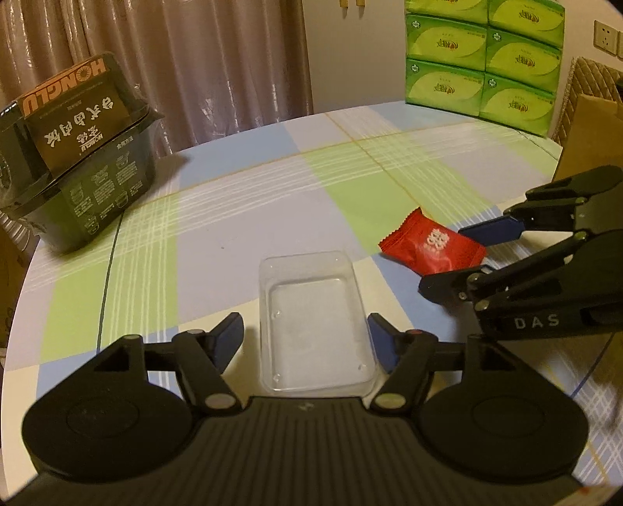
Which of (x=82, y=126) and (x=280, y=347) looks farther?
(x=82, y=126)

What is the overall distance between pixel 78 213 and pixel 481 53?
56.6 cm

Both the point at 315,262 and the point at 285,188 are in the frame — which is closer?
the point at 315,262

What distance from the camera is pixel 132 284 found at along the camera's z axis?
0.21 meters

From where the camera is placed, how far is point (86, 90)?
18.2 cm

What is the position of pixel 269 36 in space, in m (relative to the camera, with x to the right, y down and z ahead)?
(-0.149, -0.855, 0.942)

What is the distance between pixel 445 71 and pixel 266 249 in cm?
40.2

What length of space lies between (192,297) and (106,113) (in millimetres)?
200

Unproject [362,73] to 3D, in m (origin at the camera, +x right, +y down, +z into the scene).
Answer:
(0.175, -0.538, 0.767)

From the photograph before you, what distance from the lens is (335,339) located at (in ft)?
0.55

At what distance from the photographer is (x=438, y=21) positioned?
30.7 cm

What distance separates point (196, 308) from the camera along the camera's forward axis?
7.48 inches

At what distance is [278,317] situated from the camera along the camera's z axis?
18.1 cm

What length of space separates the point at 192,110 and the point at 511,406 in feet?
4.30

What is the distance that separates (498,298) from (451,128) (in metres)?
0.35

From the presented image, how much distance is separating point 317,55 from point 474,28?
0.81 metres

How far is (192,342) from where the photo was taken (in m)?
0.09

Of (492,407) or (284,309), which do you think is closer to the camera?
(492,407)

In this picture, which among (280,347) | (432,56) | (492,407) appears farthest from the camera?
(432,56)

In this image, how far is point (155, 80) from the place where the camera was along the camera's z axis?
0.90 m

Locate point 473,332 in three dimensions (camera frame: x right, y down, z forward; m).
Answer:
(0.106, 0.054, 0.157)

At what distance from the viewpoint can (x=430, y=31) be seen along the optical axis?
0.33 metres

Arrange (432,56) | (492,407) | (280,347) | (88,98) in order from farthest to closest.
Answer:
(432,56) > (88,98) > (280,347) > (492,407)
